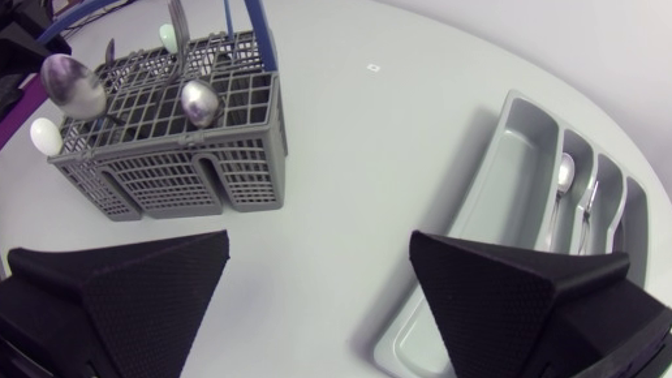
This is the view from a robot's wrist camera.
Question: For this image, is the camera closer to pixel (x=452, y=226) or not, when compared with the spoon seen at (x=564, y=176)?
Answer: Yes.

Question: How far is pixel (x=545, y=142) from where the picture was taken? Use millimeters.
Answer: 324 mm.

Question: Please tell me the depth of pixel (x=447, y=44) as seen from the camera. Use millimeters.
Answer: 483 mm.

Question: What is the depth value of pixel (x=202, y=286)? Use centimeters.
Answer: 8.0 cm.

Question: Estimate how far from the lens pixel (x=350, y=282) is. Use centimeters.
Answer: 25.8 cm.

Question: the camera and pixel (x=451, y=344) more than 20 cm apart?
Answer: No.

